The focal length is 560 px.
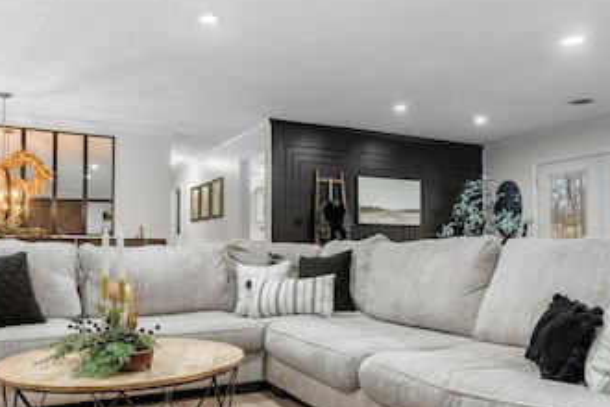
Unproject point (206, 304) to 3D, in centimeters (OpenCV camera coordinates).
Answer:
(-67, 69, 377)

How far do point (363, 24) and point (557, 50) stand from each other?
1.60 meters

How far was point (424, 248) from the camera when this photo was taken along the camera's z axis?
10.7 feet

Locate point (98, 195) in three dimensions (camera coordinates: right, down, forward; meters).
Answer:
(-2.67, -0.09, 7.27)

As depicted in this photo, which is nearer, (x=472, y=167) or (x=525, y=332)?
(x=525, y=332)

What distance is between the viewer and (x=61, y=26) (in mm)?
3928

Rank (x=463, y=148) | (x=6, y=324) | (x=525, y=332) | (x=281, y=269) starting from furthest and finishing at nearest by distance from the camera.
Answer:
1. (x=463, y=148)
2. (x=281, y=269)
3. (x=6, y=324)
4. (x=525, y=332)

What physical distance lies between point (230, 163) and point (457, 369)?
6461 millimetres

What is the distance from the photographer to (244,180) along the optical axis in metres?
7.61

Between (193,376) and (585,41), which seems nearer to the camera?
(193,376)

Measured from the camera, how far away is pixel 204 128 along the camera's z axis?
721 cm

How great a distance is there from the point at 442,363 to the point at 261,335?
4.79ft

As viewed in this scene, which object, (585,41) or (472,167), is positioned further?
(472,167)

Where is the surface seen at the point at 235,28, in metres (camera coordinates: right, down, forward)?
(-0.48, -1.20, 3.96)

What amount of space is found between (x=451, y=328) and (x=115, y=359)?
174 centimetres

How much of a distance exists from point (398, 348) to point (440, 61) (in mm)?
2949

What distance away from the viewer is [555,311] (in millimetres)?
2081

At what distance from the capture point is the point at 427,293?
3.01 m

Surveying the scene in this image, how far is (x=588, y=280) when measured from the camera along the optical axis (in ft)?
7.36

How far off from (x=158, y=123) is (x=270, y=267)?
12.5ft

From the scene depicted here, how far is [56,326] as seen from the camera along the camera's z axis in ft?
9.70

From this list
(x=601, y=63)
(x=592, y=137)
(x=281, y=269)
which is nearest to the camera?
(x=281, y=269)

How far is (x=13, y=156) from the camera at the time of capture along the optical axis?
5.73m
